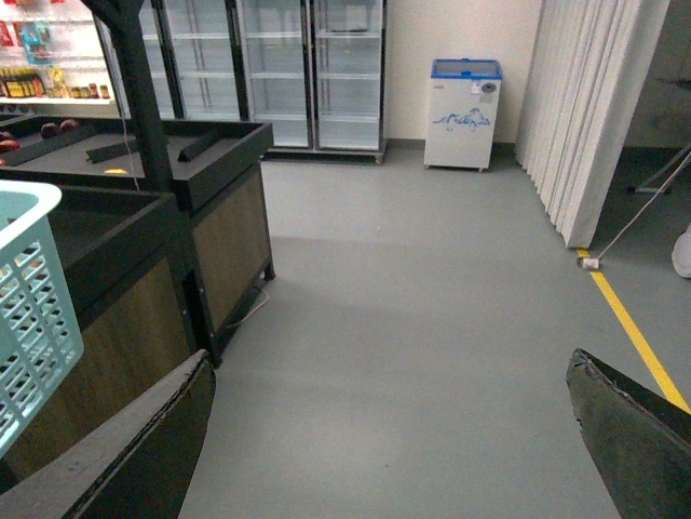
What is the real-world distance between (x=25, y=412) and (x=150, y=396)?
1.185 feet

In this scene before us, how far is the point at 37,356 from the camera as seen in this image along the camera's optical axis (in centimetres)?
35.0

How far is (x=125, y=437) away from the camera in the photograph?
0.232 feet

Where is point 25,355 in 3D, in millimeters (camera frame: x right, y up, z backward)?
(-254, -71, -337)

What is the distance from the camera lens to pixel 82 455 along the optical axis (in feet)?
0.222

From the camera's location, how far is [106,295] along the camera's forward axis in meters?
0.810

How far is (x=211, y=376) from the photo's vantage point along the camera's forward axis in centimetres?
9.9

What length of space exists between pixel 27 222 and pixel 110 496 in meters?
0.353

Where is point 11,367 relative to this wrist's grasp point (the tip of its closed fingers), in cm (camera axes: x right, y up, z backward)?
(-26.6, -5.6, -22.8)

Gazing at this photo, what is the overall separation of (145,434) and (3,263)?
0.331 metres

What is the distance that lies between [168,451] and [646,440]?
8.7cm

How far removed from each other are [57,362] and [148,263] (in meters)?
0.560

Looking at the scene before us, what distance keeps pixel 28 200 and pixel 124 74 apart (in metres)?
0.624

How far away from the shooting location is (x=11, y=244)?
0.319m

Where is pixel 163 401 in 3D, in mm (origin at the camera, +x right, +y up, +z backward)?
(-34, -25, -79)

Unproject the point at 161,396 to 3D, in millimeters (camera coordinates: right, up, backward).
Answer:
(-35, -25, -81)

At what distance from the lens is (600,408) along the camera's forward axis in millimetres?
87

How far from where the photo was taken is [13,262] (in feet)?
1.050

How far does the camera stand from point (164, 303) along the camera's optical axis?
95.9 cm
